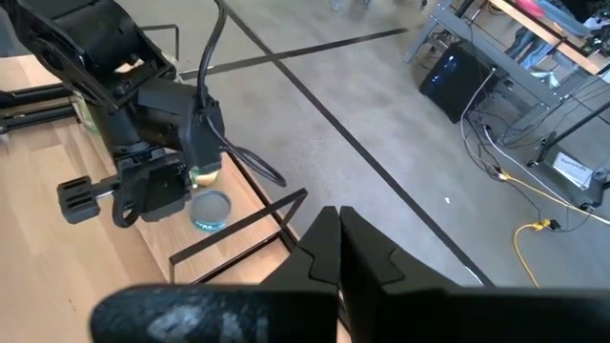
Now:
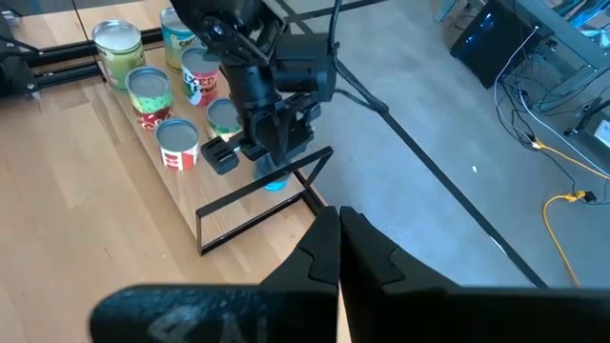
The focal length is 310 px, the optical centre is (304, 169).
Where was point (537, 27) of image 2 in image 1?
[494, 69]
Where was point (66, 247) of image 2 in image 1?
[24, 299]
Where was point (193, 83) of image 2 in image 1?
hidden
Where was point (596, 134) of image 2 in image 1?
[554, 166]
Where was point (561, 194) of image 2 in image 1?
[529, 223]
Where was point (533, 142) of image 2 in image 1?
[499, 173]
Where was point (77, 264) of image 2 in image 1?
[36, 318]
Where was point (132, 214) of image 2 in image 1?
[101, 260]
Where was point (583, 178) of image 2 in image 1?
[547, 207]
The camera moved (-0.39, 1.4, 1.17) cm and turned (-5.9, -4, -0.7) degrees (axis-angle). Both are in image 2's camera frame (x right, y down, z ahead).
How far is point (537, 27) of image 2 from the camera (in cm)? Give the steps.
In image 1: (494, 69)
Lens distortion: small
With the camera's turn undone = (494, 69) rotated by (5.9, 4, 0.7) degrees = (535, 29)
Disparity in x = 535 − 537 = -2 px, too small to triangulate
Depth ≈ 221.6 cm
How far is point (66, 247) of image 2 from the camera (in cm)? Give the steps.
In image 1: (24, 299)
Lens distortion: small
With the camera's turn undone = (24, 299) rotated by (5.9, 4, 0.7) degrees = (68, 254)
Disparity in y = 254 − 247 = 7 px, too small to triangulate
Depth ≈ 44.6 cm
